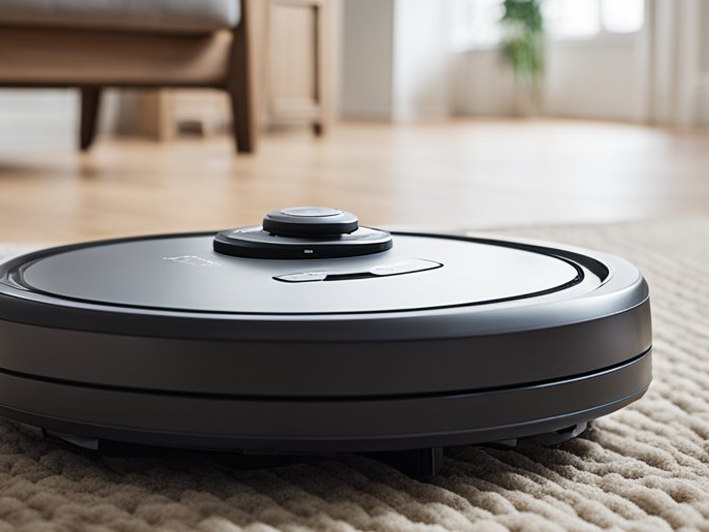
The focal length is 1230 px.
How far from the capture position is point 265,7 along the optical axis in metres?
4.01

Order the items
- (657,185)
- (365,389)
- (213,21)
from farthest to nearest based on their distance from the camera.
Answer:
1. (213,21)
2. (657,185)
3. (365,389)

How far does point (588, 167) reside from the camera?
99.7 inches

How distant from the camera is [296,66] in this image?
4074 mm

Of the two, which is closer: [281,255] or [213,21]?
[281,255]

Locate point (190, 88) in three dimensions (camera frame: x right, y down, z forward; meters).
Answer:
(-0.34, -0.37, 2.56)

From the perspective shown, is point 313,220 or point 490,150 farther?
point 490,150

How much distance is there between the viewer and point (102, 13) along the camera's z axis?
7.61ft

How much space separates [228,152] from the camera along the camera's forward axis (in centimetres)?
308

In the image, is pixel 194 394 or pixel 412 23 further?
pixel 412 23

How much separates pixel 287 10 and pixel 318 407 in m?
3.76

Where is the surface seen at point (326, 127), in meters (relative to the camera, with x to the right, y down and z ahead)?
(-0.09, -0.45, 4.02)

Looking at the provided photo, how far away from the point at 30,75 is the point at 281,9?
180cm

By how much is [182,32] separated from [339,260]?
79.8 inches

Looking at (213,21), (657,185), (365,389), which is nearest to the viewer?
(365,389)

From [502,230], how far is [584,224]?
131 millimetres

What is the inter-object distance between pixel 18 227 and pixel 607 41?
193 inches

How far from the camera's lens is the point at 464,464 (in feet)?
1.58

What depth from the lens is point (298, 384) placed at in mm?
426

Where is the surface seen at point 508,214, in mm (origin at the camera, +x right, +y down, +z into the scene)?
(191, -64, 1545)

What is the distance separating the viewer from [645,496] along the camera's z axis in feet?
1.45

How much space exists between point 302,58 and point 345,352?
12.3 ft

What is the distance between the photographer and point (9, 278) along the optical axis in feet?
1.81
